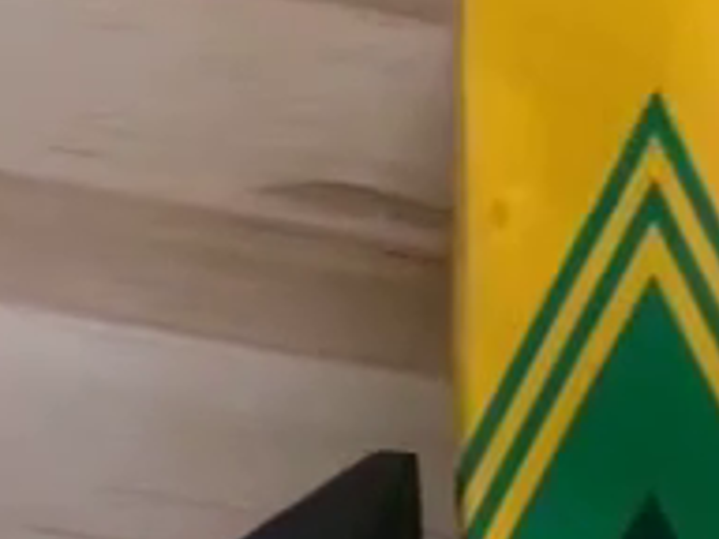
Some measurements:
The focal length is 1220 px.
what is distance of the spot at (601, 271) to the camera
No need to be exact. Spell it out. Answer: eighty-one millimetres
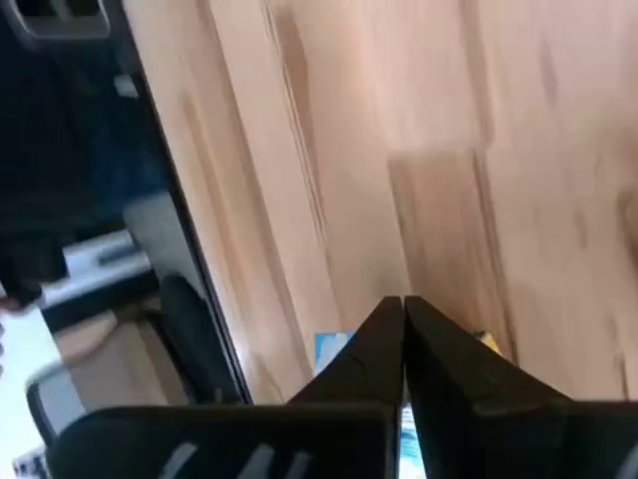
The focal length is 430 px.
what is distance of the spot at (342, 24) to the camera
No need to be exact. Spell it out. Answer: one hundred fifty millimetres
